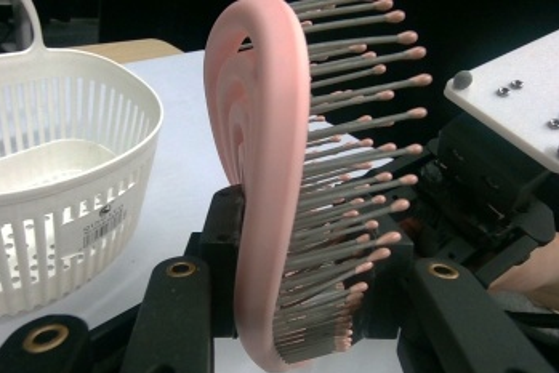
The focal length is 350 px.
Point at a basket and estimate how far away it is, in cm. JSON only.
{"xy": [40, 117], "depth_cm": 24.6}
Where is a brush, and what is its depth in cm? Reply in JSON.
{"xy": [269, 76], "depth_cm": 5.7}
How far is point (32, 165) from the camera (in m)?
0.254
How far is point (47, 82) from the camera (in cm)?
23.5
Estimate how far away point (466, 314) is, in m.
0.058
